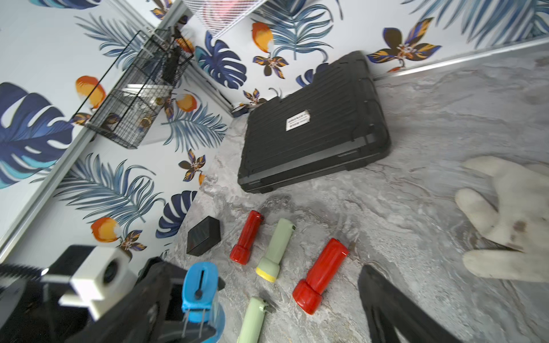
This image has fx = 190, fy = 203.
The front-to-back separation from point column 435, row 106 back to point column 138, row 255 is 34.9 cm.
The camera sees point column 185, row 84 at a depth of 80.4 cm.
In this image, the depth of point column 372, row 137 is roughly 34.9 cm.
